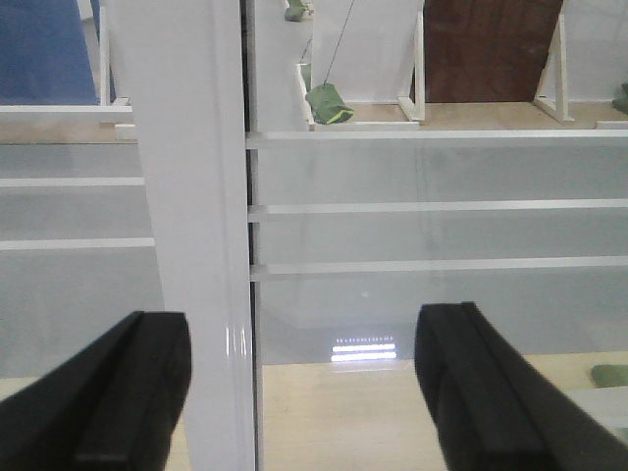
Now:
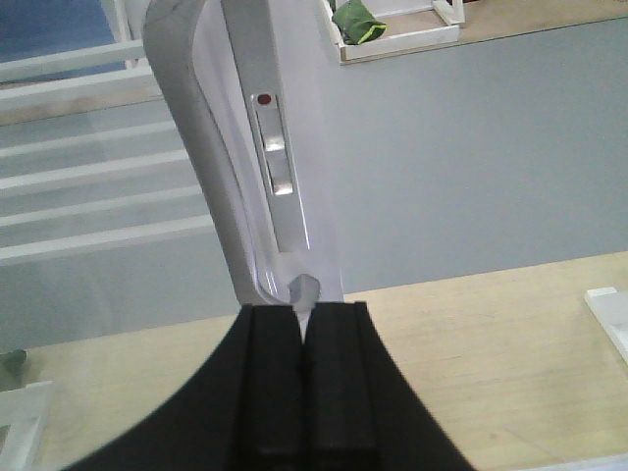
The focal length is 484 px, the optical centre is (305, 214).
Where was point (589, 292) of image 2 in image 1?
hidden
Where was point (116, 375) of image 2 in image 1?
hidden
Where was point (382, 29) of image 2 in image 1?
[349, 115]
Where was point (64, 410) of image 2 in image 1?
out of view
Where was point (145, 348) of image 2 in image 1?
hidden
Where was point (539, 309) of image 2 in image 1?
hidden
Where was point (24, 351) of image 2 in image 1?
out of view
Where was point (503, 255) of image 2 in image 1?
hidden
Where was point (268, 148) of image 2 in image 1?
moved
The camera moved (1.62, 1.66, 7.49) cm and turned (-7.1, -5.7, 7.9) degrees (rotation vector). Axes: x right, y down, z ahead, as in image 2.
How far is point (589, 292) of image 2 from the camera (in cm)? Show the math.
Match in image 1: hidden, so can't triangulate
Depth by eye ≈ 121.6 cm
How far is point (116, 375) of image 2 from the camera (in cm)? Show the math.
Match in image 1: hidden, so can't triangulate
Depth by eye ≈ 127.3 cm
